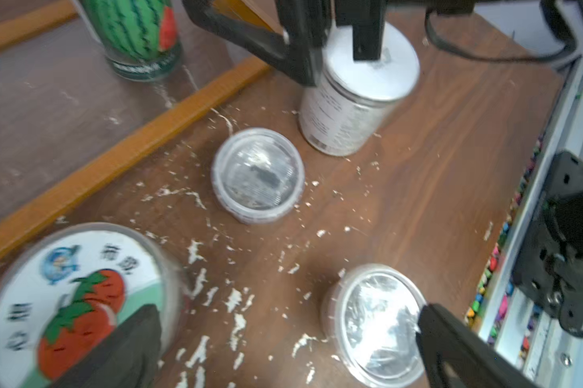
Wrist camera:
side-to-side offset of the red-fruit-labelled jar seen at column 65, row 294 from fingertips
In cm, please. Tell me briefly.

Around 11.1 centimetres left.

What's the range from the camera to the red-fruit-labelled jar seen at column 65, row 294, in cm? Answer in a sentence.

I'd say 13.5 centimetres.

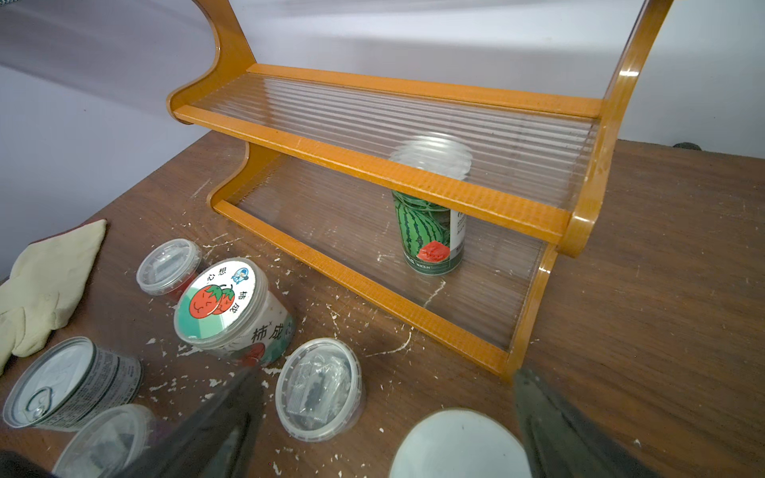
side-to-side offset of the white-lidded tin seen at column 459, row 447 from fingertips
In cm, please. Tell me briefly.

Around 4.1 centimetres right.

What's the range from the camera to the pull-tab can seen at column 70, row 384, in cm? Answer in a sentence.

I'd say 25.0 centimetres.

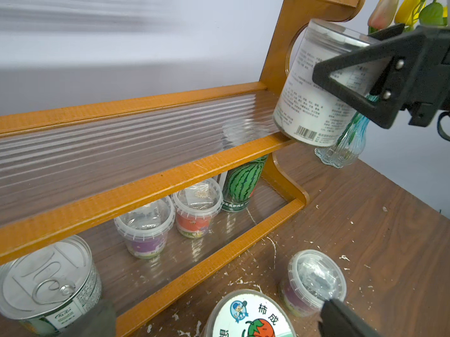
side-to-side offset of the white lid seen at column 304, row 99 from fingertips
In cm, please. Tell me briefly.

Around 9.2 centimetres right.

What's the range from the camera to the silver pull-tab can seen at column 42, row 284, in cm? Answer in a sentence.

I'd say 18.9 centimetres.

